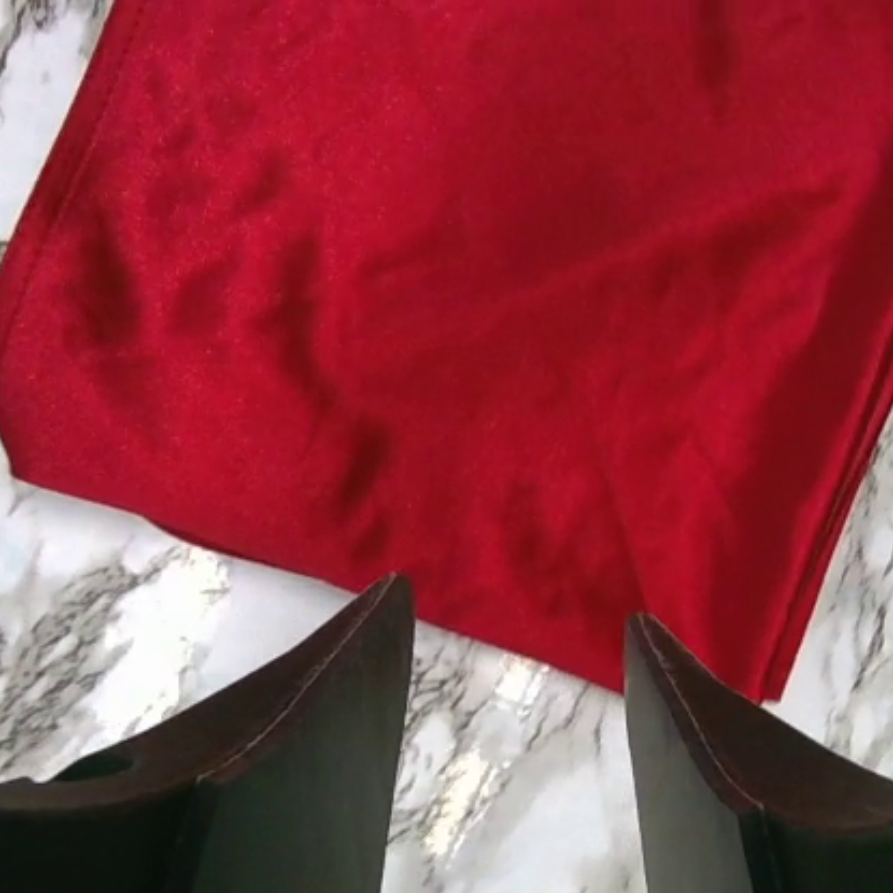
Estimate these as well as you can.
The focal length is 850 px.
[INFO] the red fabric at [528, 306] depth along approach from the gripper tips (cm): 12.7
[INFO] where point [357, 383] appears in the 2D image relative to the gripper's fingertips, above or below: above
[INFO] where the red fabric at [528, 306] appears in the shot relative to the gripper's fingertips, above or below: above
